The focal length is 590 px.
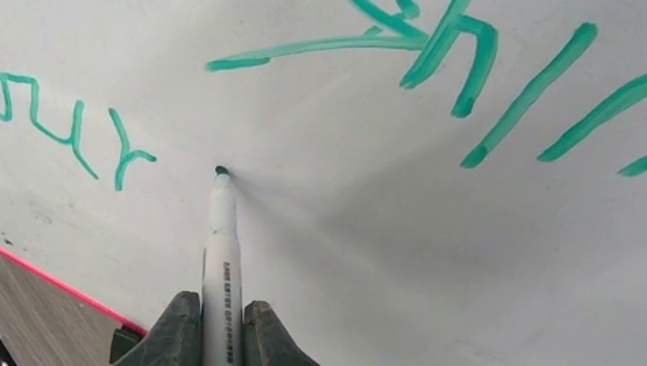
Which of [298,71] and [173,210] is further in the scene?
[173,210]

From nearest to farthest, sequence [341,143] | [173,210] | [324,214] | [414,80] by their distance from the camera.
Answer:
[414,80] → [341,143] → [324,214] → [173,210]

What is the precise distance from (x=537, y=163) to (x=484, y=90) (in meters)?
0.02

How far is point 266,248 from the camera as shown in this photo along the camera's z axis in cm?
20.5

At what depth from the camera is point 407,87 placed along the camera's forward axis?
13.9 centimetres

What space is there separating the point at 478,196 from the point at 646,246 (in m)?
0.04

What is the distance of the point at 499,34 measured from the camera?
12.4 cm

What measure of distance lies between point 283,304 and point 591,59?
0.14 m

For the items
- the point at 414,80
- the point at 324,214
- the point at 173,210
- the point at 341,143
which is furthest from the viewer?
the point at 173,210

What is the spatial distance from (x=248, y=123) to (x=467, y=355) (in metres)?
0.11

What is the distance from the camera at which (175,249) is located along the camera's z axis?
229 mm

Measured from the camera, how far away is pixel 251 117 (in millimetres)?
164

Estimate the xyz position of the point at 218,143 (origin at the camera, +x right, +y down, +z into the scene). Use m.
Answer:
(-0.032, -0.012, 0.177)

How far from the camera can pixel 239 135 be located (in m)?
0.17

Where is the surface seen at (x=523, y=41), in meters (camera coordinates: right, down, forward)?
(0.038, -0.027, 0.124)

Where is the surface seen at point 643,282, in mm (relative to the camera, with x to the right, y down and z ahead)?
(77, 25, 153)

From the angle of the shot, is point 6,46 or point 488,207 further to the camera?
point 6,46

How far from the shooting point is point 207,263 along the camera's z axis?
0.15 metres

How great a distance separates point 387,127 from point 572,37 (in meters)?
0.04

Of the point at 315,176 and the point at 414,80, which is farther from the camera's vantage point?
the point at 315,176

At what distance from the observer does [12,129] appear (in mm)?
215

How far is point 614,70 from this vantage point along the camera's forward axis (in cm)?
12.1
